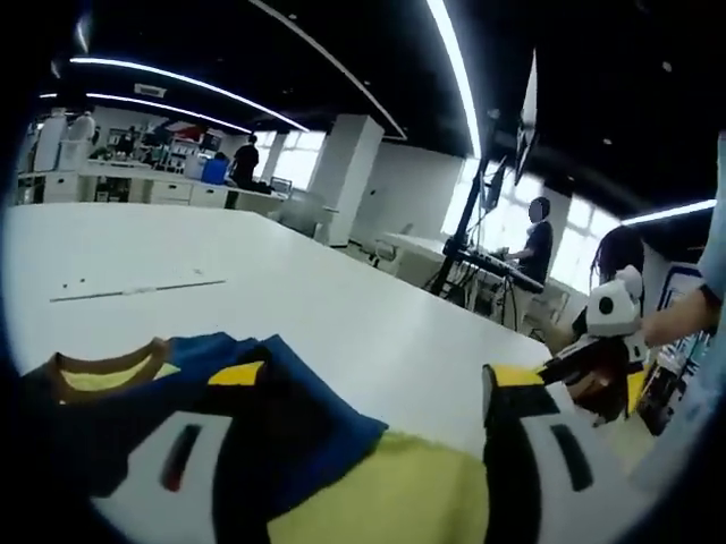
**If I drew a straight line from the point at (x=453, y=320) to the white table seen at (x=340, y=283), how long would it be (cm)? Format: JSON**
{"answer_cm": 24.7}

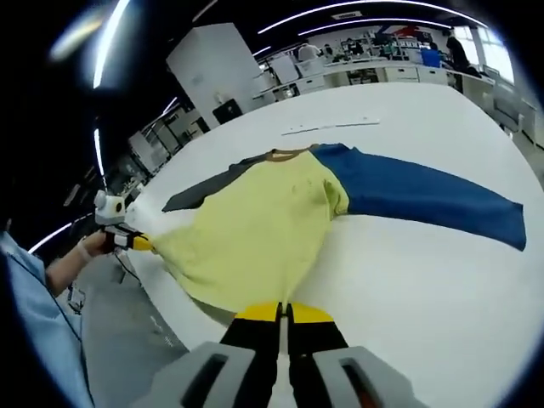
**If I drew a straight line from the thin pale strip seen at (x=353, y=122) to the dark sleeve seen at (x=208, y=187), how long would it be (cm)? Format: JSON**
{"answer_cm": 44.0}

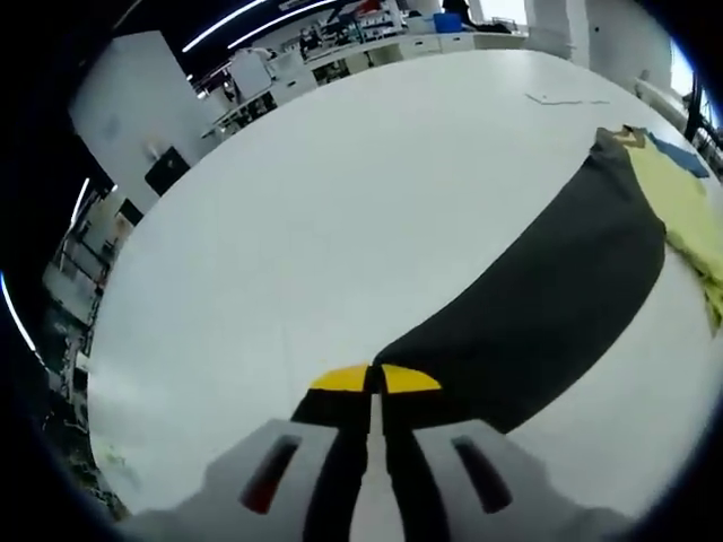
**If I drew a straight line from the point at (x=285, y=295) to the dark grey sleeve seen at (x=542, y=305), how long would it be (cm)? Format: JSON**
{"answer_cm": 19.9}

